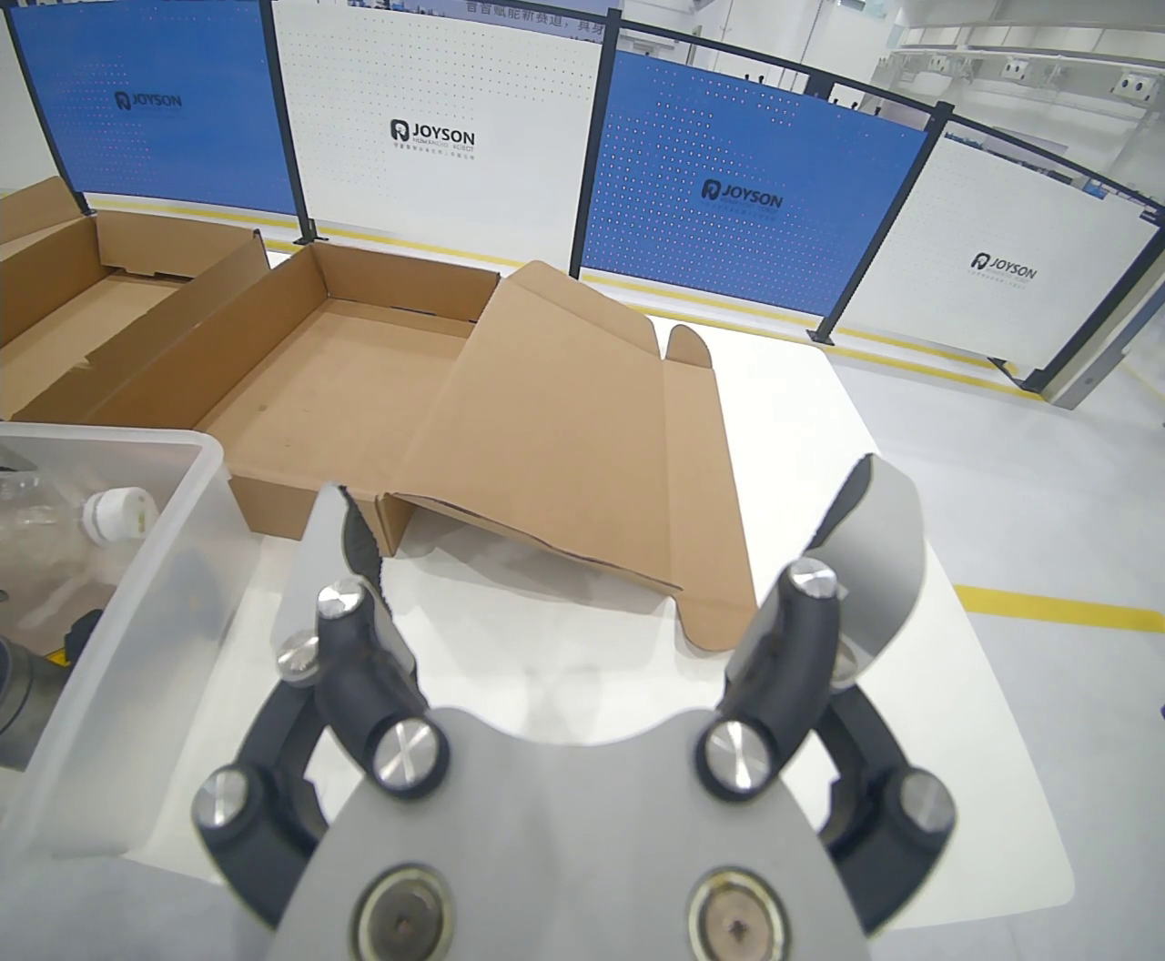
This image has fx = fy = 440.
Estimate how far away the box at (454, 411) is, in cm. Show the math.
True size ≈ 47.8 cm
Edges: (178, 338), (734, 485)
Size in pixels = √((734 − 178)² + (485 − 338)²) = 575 px
Depth = focal length × true size / size in pixels = 440 × 47.8 / 575 = 36.6 cm
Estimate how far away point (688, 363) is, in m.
0.517
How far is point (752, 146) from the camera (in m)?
1.886
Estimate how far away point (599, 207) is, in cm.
215.4
